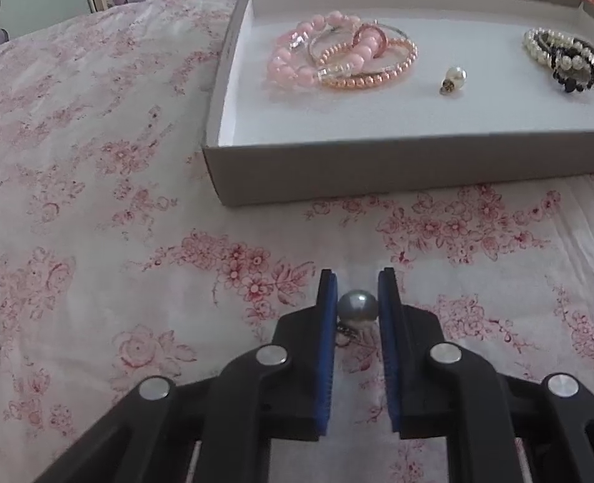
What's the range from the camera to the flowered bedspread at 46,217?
It's roughly 174 millimeters from the lens.
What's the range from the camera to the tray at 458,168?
It's roughly 149 millimeters from the lens.
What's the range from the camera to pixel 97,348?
It's roughly 135 millimeters from the lens.
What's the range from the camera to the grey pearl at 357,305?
It's roughly 126 millimeters from the lens.
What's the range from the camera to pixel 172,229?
It's roughly 164 millimeters from the lens.
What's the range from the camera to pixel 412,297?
It's roughly 138 millimeters from the lens.
